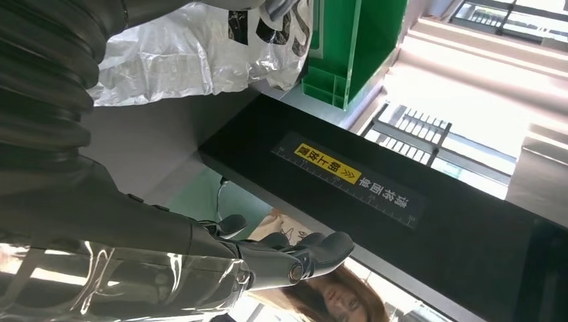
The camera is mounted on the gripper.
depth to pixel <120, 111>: 10.0 inches
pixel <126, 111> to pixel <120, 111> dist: 0.2 inches
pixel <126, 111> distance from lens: 10.2 inches
